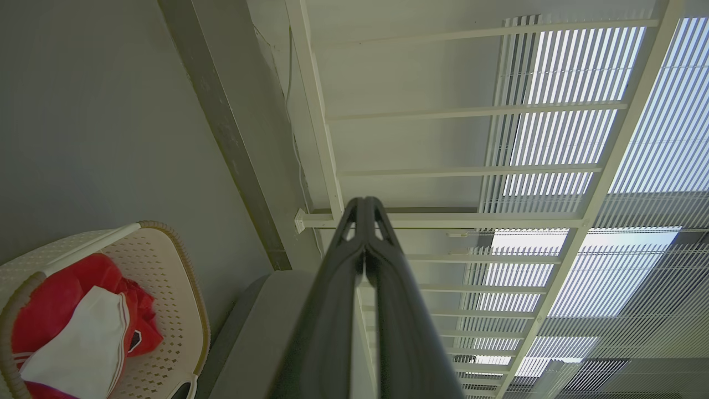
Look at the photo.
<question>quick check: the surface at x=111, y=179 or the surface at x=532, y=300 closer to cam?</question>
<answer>the surface at x=111, y=179</answer>
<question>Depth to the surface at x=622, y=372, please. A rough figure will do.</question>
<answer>155 cm</answer>
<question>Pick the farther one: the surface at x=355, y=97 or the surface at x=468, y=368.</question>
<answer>the surface at x=468, y=368</answer>
